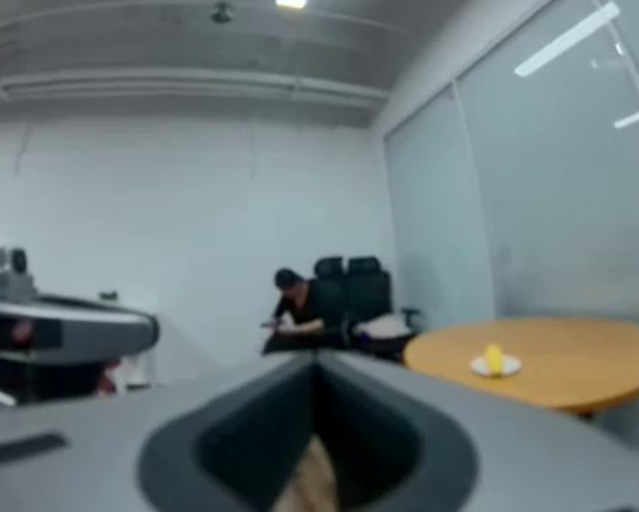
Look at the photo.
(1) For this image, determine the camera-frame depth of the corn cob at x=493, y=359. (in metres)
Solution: Its depth is about 0.812 m.
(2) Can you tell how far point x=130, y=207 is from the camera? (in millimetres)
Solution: Roughly 2328 mm.
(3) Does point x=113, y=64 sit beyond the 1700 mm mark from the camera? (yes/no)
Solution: yes
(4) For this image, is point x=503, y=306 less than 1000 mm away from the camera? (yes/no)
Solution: no
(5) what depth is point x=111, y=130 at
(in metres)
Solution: Somewhere near 2.287 m.
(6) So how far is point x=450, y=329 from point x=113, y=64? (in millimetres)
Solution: About 3996 mm, straight-line.
